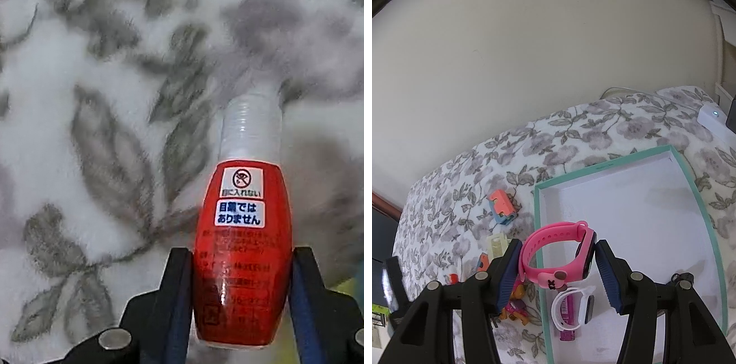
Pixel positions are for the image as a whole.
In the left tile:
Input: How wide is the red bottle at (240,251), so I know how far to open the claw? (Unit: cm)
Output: 2.5 cm.
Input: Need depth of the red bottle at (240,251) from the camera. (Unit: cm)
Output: 10.8 cm.
